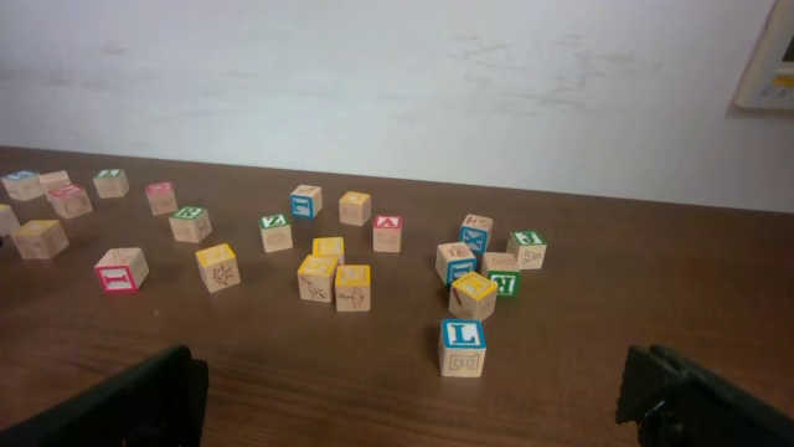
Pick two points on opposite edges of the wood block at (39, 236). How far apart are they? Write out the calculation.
True size ≈ 4.4 cm
Edge pixels: (32, 221), (49, 258)
Size in the image = √((49 − 32)² + (258 − 221)²) = 41 px
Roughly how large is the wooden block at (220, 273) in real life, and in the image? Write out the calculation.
True size ≈ 4.0 cm
Edge pixels: (213, 248), (224, 287)
Size in the image = √((224 − 213)² + (287 − 248)²) = 41 px
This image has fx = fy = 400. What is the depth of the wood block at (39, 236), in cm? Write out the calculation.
Distance = focal length × true size ÷ size in the image = 400 × 4.4 ÷ 41 = 42.9 cm
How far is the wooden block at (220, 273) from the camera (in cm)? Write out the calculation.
Distance = focal length × true size ÷ size in the image = 400 × 4.0 ÷ 41 = 39.0 cm
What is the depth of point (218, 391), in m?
0.29
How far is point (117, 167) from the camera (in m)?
0.66
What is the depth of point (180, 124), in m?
0.65
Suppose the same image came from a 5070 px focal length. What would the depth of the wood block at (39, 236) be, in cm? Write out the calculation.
Distance = focal length × true size ÷ size in the image = 5070 × 4.4 ÷ 41 = 544.1 cm
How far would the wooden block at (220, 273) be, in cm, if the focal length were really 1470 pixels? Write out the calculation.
Distance = focal length × true size ÷ size in the image = 1470 × 4.0 ÷ 41 = 143.4 cm
